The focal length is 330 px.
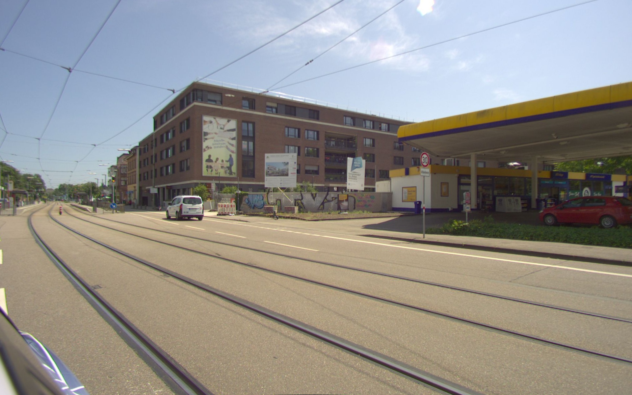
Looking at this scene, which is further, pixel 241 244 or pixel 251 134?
pixel 251 134

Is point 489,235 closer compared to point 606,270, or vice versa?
point 606,270

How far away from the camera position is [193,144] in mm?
45458

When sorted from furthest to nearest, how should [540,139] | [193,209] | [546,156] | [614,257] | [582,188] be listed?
[582,188] → [546,156] → [193,209] → [540,139] → [614,257]

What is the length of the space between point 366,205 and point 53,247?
2283 cm

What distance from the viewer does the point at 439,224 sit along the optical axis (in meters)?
18.2

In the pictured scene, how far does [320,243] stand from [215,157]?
128 feet

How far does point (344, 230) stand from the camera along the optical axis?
55.1 ft

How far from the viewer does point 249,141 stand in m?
52.1

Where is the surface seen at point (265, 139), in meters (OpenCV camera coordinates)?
(-7.07, -8.70, 51.13)

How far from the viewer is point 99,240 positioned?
1134cm

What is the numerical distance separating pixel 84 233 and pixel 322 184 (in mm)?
44803

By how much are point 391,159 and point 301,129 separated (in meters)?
21.2

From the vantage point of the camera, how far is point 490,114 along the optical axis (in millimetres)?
15533

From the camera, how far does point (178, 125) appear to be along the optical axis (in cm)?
5128

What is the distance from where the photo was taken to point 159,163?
200 ft

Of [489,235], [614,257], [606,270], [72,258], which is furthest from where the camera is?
[489,235]

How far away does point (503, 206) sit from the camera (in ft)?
85.7

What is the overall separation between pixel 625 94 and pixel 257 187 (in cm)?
4333

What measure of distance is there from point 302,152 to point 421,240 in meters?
43.5

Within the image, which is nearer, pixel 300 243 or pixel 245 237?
pixel 300 243

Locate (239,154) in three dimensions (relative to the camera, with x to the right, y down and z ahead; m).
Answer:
(-10.72, -6.02, 48.82)

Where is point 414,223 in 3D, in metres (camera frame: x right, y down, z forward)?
(6.08, 1.55, 19.37)
